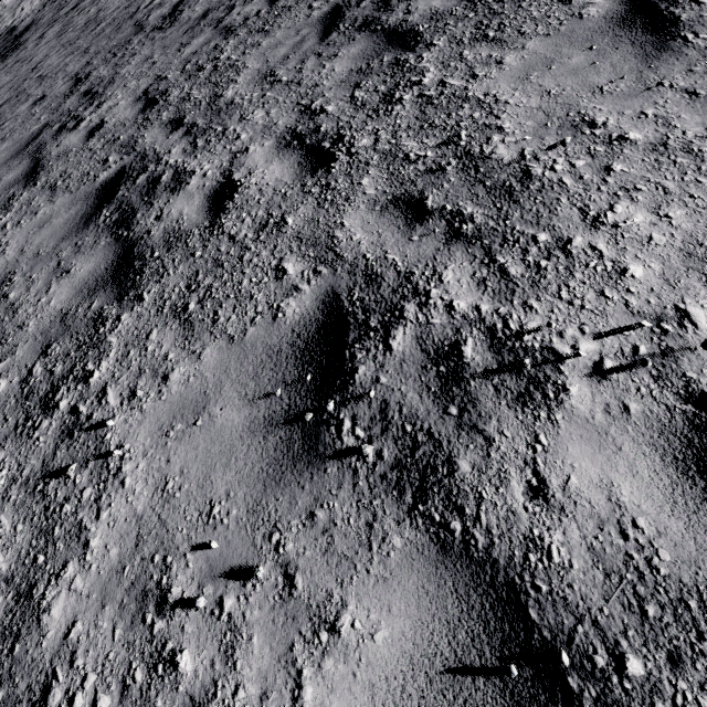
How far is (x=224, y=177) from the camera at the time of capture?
3746 millimetres

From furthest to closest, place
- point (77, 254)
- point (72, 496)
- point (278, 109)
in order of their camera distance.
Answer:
point (278, 109) > point (77, 254) > point (72, 496)

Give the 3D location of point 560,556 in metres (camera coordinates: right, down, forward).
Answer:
(0.86, 0.84, 1.47)

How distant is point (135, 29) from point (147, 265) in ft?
31.4

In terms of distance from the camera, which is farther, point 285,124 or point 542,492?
point 285,124

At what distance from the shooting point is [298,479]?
190cm

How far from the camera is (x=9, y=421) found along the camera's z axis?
109 inches

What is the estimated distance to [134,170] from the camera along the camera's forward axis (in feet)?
14.7

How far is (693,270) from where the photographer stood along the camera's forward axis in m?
1.92

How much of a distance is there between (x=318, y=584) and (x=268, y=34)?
7434 mm

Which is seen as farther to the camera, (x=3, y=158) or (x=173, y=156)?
(x=3, y=158)

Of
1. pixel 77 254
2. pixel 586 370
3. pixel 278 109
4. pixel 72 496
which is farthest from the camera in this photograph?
pixel 278 109

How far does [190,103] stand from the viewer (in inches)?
201

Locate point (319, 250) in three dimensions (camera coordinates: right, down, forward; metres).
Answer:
(-0.26, -0.81, 2.76)

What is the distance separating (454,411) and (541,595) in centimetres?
83

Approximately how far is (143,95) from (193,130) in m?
2.44

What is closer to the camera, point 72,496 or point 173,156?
point 72,496

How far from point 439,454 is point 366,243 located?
1.63 metres

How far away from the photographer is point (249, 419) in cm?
216

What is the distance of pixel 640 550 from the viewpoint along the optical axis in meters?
1.42

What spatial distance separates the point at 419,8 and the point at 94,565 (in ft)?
21.5

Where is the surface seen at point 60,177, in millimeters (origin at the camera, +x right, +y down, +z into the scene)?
(-4233, -2543, 5102)

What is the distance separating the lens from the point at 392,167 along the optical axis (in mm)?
3033
